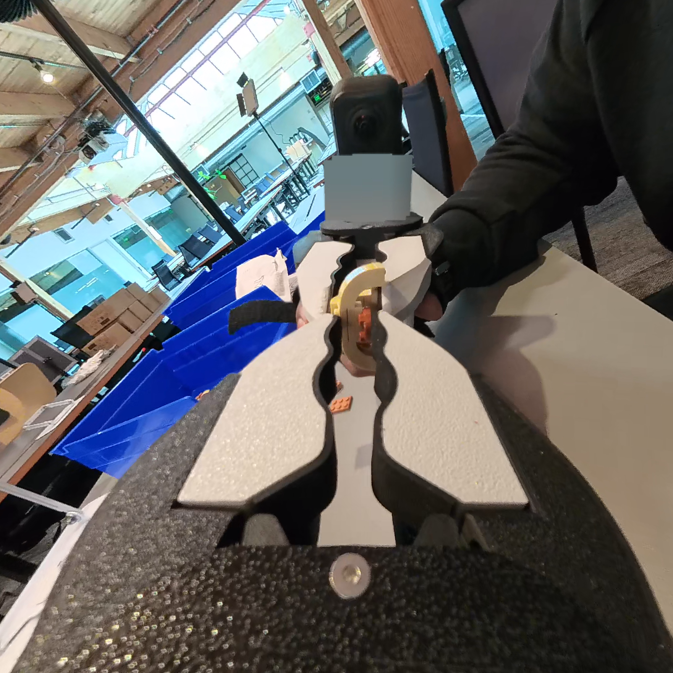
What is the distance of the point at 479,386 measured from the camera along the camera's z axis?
0.09 metres

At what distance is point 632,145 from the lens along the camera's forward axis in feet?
0.82

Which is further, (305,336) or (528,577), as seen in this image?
(305,336)

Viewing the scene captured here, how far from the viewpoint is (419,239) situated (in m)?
0.20

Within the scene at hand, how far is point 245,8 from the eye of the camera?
16.658 ft

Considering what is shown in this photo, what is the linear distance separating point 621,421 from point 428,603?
0.20 meters

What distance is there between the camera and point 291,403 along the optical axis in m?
0.08

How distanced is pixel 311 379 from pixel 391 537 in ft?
0.57

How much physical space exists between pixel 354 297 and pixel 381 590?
10.7 centimetres

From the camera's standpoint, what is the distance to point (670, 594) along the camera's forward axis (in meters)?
0.13

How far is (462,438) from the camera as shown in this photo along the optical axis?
0.240 feet

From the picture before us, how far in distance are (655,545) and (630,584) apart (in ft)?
0.47

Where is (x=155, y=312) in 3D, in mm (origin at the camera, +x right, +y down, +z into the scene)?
(-1428, -184, 2791)

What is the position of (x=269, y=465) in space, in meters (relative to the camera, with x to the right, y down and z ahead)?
(-0.013, 0.026, 0.069)

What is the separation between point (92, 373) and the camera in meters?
2.21

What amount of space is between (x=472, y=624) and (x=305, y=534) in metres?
0.24

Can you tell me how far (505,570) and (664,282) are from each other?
1540 millimetres

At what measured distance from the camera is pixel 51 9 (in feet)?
3.92

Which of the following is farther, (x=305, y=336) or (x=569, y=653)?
(x=305, y=336)

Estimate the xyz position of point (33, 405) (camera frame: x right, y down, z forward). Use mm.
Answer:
(-1448, 337, 1708)
